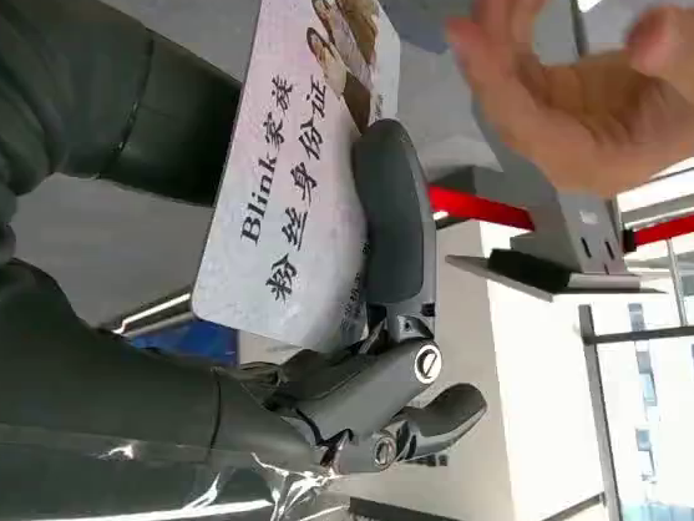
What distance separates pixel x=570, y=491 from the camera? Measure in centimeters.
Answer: approx. 333.3 cm
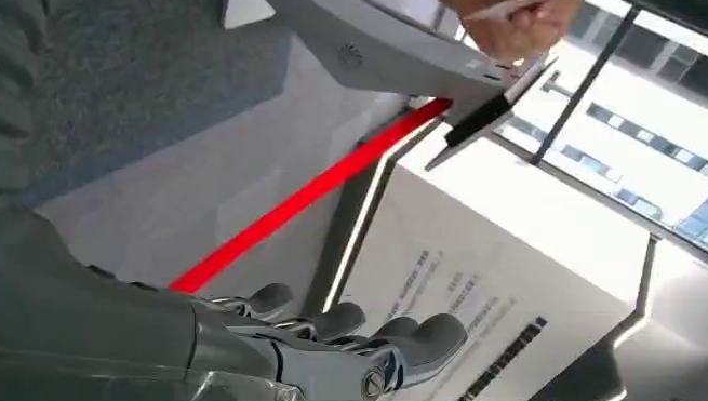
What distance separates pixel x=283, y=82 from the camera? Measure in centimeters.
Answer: approx. 228.6 cm
